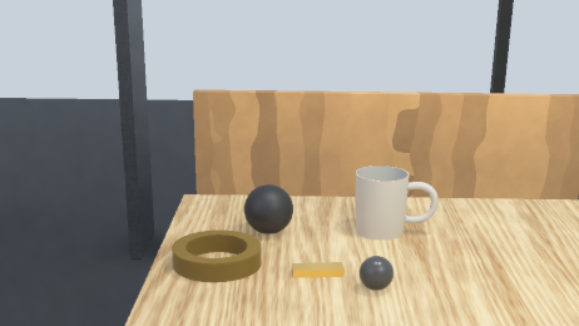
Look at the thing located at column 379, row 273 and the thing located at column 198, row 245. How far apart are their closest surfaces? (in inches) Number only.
5

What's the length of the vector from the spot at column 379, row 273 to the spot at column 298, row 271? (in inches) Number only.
4

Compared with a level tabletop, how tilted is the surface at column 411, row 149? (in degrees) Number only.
90

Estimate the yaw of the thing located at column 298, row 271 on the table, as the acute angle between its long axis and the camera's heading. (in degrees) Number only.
85

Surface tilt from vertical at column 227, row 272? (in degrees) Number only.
0

